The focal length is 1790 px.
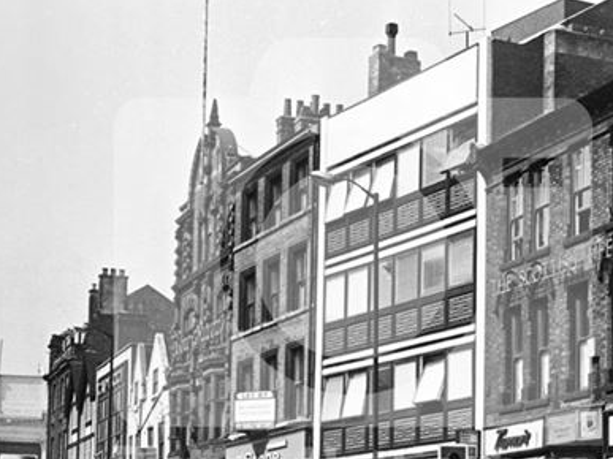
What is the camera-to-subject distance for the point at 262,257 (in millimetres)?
65934

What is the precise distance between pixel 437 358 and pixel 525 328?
213 inches

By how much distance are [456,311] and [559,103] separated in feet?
23.8

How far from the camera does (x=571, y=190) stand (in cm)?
4344

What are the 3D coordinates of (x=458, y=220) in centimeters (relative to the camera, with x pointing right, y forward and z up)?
(424, 4983, 24)

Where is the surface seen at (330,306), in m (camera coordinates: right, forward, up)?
(0.78, 58.46, -2.51)

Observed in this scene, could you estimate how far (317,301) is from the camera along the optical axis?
59.5m

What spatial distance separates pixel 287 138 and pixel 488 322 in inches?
711

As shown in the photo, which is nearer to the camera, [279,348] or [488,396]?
[488,396]

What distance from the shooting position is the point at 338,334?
57.6m

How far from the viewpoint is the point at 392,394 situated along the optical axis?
2112 inches

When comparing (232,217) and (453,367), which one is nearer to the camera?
(453,367)

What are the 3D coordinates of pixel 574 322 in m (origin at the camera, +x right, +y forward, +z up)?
(6.48, 43.18, -2.24)

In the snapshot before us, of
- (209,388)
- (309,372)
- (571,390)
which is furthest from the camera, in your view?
(209,388)

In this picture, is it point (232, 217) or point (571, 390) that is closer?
point (571, 390)

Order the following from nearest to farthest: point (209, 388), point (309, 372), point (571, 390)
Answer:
1. point (571, 390)
2. point (309, 372)
3. point (209, 388)

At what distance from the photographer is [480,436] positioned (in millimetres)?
47780

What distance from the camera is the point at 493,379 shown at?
156 feet

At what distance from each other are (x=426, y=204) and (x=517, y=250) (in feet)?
19.4

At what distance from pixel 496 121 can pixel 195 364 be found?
2880 centimetres

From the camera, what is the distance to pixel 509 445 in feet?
149

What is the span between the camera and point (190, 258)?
7658 centimetres

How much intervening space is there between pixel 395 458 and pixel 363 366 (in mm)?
4244
